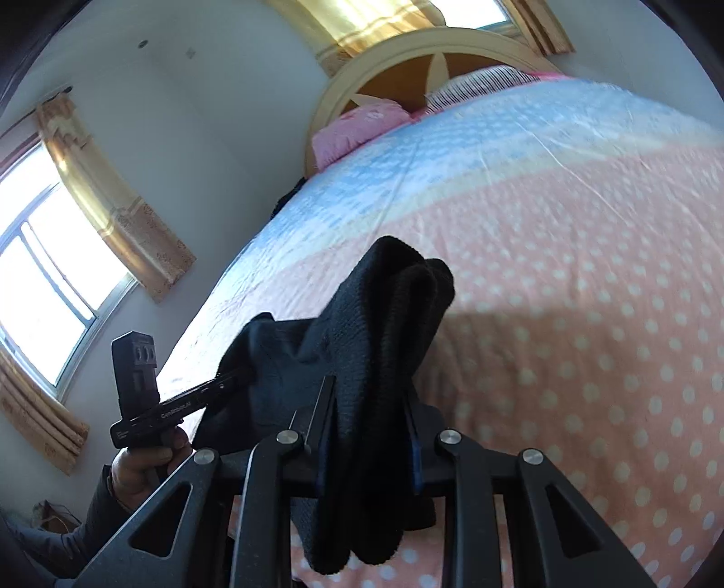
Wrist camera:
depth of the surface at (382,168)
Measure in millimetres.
about 706 millimetres
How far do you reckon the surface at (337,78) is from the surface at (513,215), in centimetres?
about 179.4 centimetres
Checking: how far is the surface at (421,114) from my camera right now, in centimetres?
about 114.2 centimetres
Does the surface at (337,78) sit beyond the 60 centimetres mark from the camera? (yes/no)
yes
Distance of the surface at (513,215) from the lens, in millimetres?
about 245 millimetres
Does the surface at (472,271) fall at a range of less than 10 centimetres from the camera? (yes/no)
no
